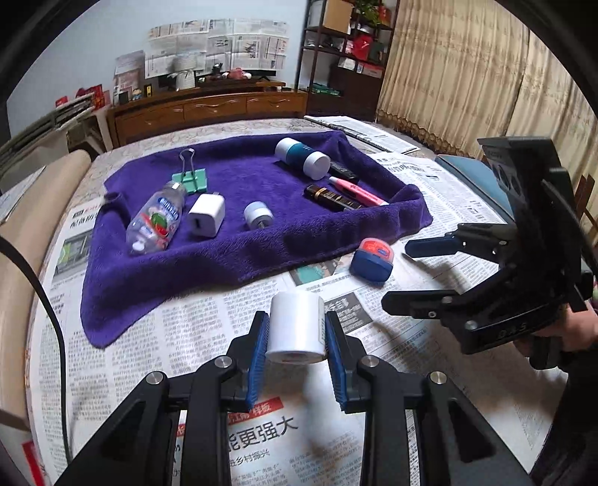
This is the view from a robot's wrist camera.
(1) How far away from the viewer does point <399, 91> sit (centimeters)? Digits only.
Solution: 195.1
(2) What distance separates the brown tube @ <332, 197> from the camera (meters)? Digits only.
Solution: 0.244
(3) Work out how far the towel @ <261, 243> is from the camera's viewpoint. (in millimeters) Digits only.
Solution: 163
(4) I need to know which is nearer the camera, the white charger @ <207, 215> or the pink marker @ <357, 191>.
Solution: white charger
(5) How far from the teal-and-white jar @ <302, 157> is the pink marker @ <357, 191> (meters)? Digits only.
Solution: 0.082
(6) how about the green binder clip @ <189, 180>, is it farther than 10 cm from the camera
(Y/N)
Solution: Y.
